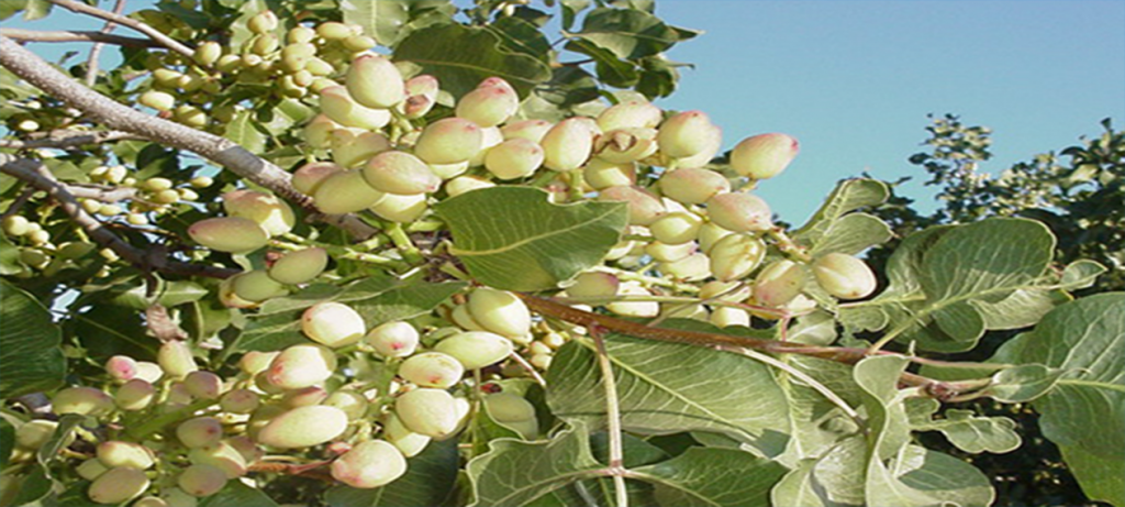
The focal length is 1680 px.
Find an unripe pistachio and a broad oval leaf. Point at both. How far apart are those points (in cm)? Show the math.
Unripe pistachio: pixel (303, 427), depth ≈ 41.2 cm
Broad oval leaf: pixel (528, 237), depth ≈ 40.0 cm
Gap across the image ≈ 7.2 cm
Depth gap = 41.2 − 40.0 = 1.2 cm
Total distance = √(gap across the image² + depth gap²) = √(7.2² + 1.2²) = 7.3 cm
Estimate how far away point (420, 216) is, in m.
0.414
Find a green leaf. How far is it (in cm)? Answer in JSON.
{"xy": [672, 390], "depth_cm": 43.4}
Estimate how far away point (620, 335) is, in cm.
44.1
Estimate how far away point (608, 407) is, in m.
0.431
